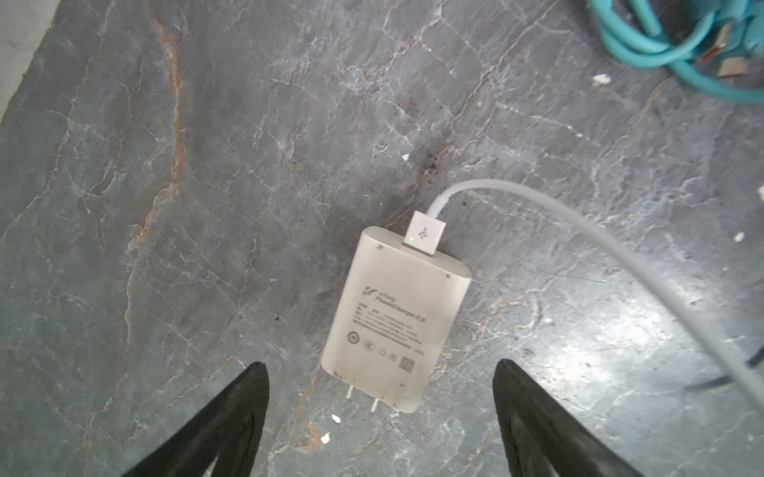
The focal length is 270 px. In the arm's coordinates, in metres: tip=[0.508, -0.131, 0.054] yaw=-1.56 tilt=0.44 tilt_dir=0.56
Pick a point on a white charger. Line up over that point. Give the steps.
White charger: at (407, 284)
Spot straight below the gripper: (387, 359)
Error right in the image ≈ 0.007 m
Error up in the image ≈ 0.029 m
Image right, in the arm's axes = (cos(yaw), sin(yaw)) = (cos(-1.56), sin(-1.56)) = (0.011, -1.000)
Image up, in the arm's axes = (-sin(yaw), cos(yaw)) = (1.000, 0.011)
Move = error right · image right + error up · image up = 0.007 · (0.011, -1.000) + 0.029 · (1.000, 0.011) = (0.029, -0.007) m
Target = tip + move = (0.508, -0.131) + (0.029, -0.007) = (0.537, -0.138) m
Distance to move = √(0.029² + (-0.007)²) = 0.030 m
Lined up before moving (within 0.02 m)? 0.030 ≥ 0.02, so no
